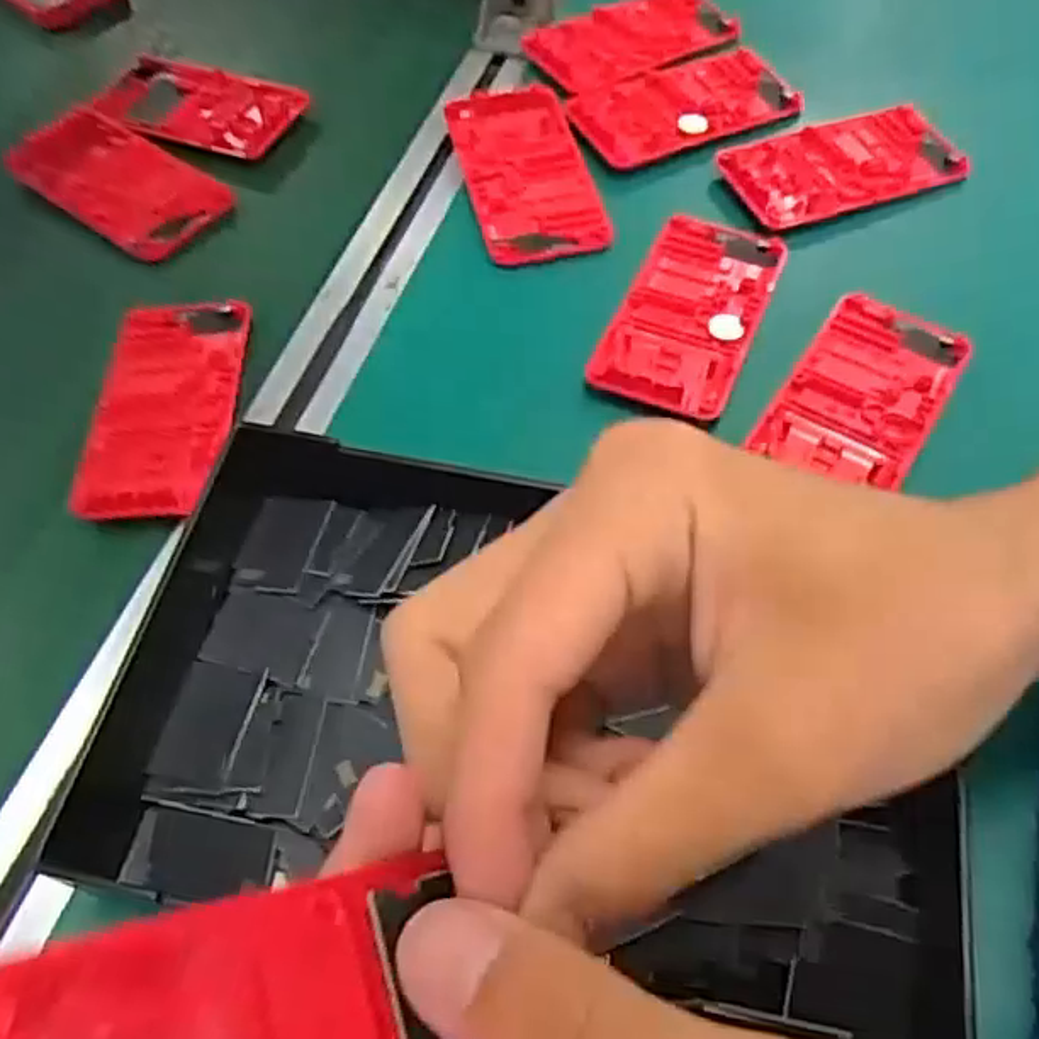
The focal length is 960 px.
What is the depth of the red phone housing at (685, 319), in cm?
43.5
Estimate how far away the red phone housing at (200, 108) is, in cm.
53.4
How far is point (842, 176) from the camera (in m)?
0.483
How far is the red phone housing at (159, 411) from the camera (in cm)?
41.9
